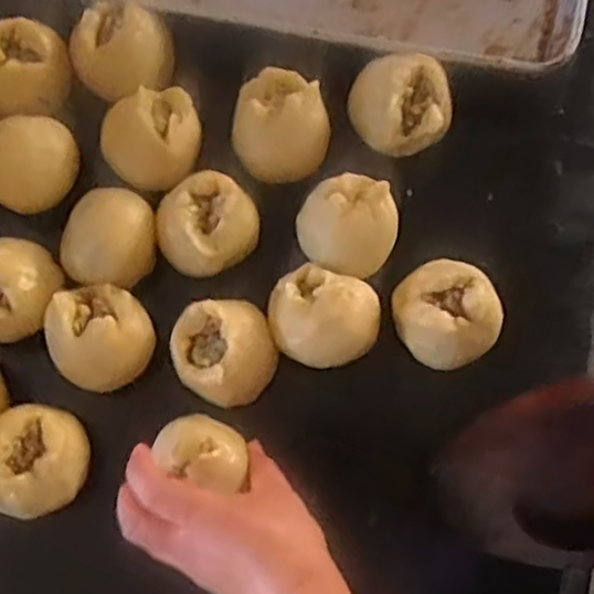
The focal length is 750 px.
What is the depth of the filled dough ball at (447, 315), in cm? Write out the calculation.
Opposite edges: (391, 312), (504, 313)
Physical span ≈ 8.2 cm
Apparent span = sqrt((504 - 391)^2 + (313 - 312)^2) = 113 px
Depth = focal length * physical span / apparent span = 750 * 8.2 / 113 = 54.4 cm
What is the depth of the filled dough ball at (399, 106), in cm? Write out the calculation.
Opposite edges: (347, 106), (453, 106)
Physical span ≈ 8.1 cm
Apparent span = 453 - 347 = 106 px
Depth = focal length * physical span / apparent span = 750 * 8.1 / 106 = 57.3 cm
